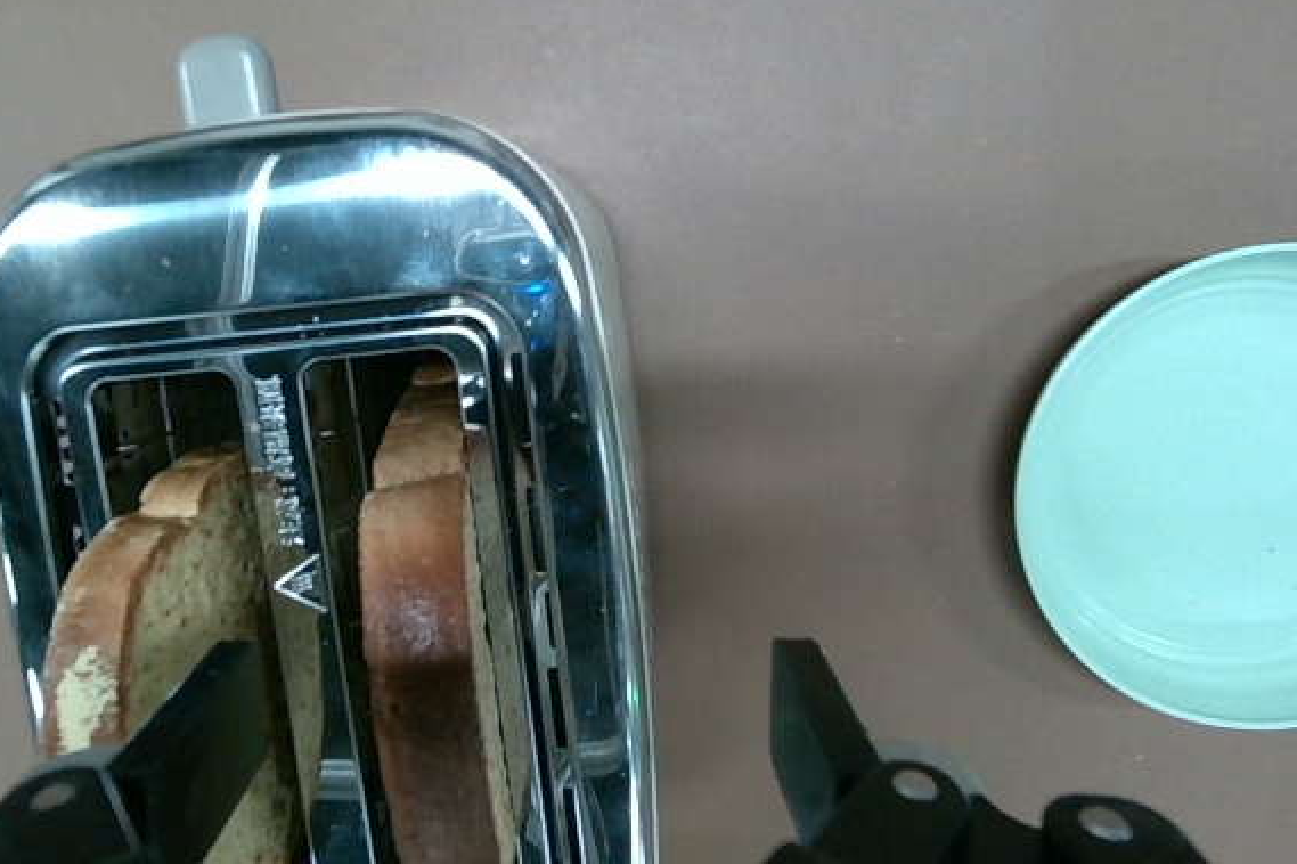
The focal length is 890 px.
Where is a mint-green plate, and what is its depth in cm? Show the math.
Pixel: (1156, 463)
Opposite edges: (1156, 281), (1156, 707)
Span in pixels = 707 - 281 = 426 px
Physical span ≈ 17.8 cm
Distance from the camera = focal length · physical span / span in pixels = 890 · 17.8 / 426 = 37.2 cm
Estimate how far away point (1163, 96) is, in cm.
35.3
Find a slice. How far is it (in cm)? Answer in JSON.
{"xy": [165, 584], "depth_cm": 18.2}
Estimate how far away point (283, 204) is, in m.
0.20
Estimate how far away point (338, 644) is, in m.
0.21
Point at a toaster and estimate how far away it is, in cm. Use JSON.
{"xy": [240, 281], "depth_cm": 19.7}
